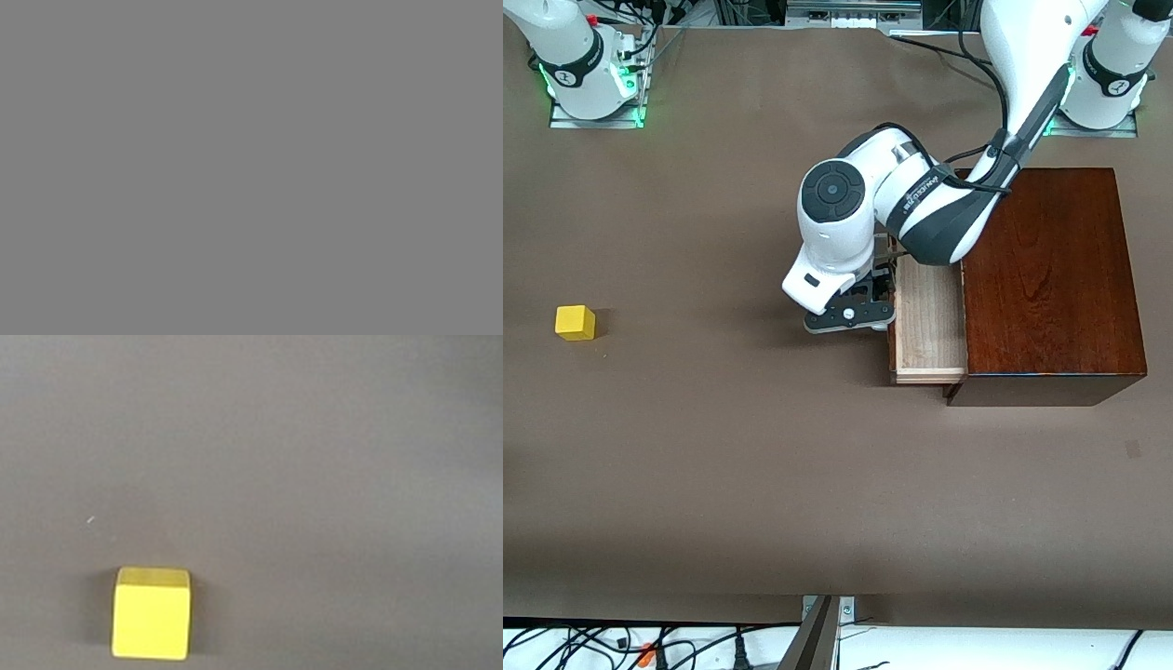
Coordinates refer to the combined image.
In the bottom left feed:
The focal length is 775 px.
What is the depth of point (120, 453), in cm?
55.0
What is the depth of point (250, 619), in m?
0.56
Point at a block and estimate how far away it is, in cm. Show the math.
Pixel: (152, 615)
Endpoints: (149, 658), (154, 566)
Span in pixels = √((154 − 149)² + (658 − 566)²) = 92 px
Actual span ≈ 6.3 cm
Depth = focal length × actual span / span in pixels = 775 × 6.3 / 92 = 53.1 cm
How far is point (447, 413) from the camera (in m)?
0.54
